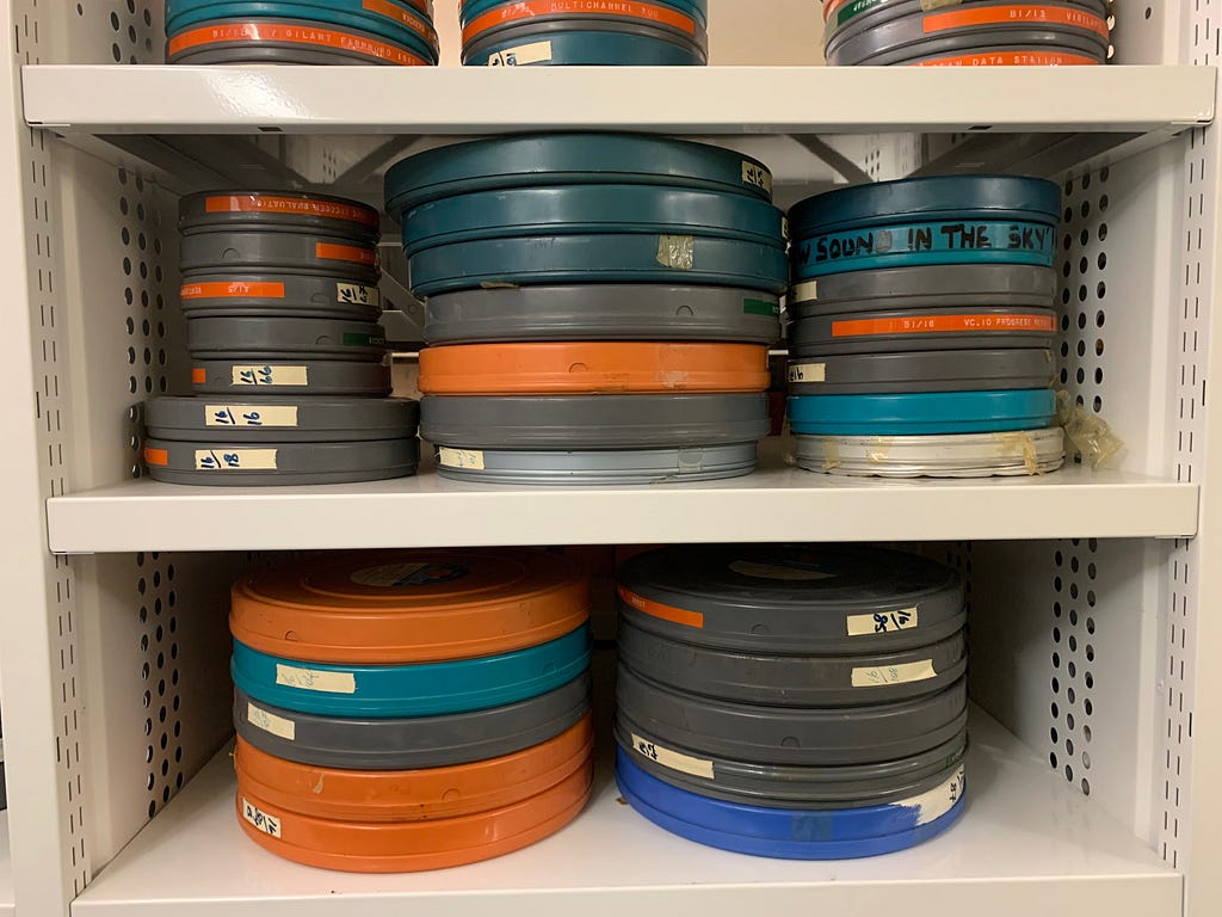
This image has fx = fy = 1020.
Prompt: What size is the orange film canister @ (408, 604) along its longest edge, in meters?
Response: approximately 0.334 meters

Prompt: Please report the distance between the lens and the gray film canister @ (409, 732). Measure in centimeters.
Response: approximately 91.1 centimeters

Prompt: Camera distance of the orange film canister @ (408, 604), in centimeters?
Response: approximately 93.6 centimeters

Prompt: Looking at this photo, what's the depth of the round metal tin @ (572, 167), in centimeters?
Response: approximately 87.1 centimeters

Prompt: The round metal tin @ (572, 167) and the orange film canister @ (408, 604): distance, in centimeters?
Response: approximately 41.4 centimeters

